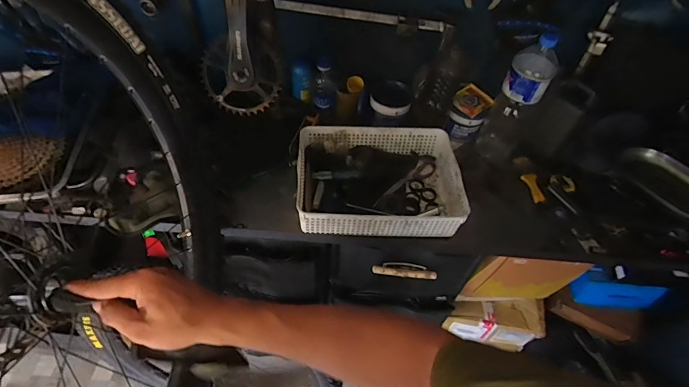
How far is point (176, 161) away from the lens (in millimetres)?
637

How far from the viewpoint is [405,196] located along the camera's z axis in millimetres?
831

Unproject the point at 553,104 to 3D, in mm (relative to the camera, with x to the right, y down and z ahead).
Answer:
(485, -205, 899)

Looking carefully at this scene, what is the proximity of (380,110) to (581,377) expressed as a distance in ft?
3.178

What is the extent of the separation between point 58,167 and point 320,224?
1.690 ft

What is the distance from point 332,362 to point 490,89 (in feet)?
2.476

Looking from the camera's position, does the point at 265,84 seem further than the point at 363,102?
No

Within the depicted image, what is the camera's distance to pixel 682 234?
814 mm

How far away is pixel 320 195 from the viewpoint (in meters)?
0.813

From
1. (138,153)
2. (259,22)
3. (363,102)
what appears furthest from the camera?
(363,102)

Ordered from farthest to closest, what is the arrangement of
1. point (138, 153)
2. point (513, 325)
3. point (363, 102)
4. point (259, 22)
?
point (513, 325) → point (363, 102) → point (138, 153) → point (259, 22)

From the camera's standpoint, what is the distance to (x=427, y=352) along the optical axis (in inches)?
15.20

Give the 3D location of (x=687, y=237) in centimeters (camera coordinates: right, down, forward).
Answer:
(71.3, 9.2, 81.0)

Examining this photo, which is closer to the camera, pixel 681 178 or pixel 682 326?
pixel 681 178

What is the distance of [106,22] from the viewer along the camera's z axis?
0.477 metres

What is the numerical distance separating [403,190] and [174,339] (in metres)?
0.561

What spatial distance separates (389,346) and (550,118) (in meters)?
0.750

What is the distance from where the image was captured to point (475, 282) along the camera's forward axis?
977mm

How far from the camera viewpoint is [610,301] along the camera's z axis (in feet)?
3.481

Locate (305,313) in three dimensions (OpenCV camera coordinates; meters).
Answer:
(-0.041, 0.127, 0.412)

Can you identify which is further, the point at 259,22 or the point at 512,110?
the point at 512,110

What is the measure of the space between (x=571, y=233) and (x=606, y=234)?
7.5 cm

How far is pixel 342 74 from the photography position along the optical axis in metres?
0.919
